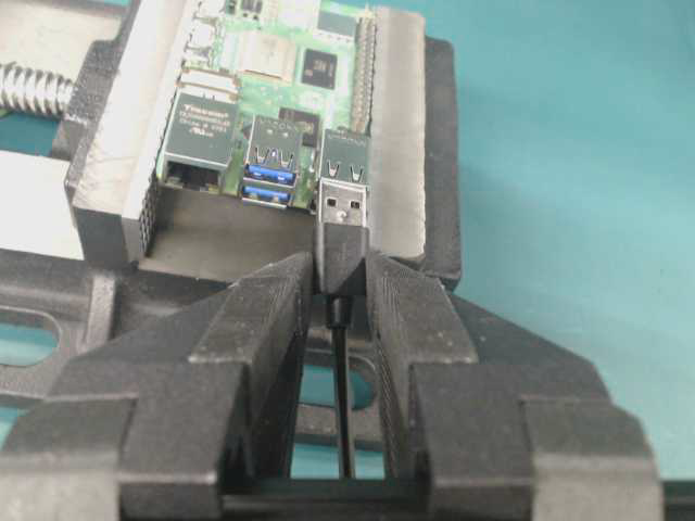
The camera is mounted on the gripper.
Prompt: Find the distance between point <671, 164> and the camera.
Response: 30.2 centimetres

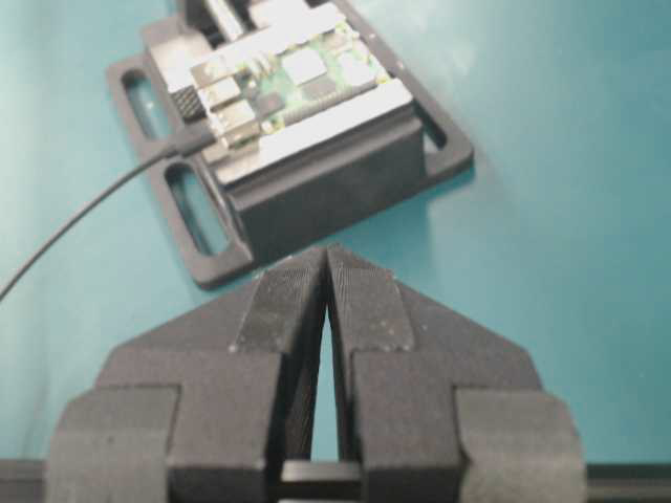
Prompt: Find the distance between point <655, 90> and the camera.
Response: 36.7 centimetres

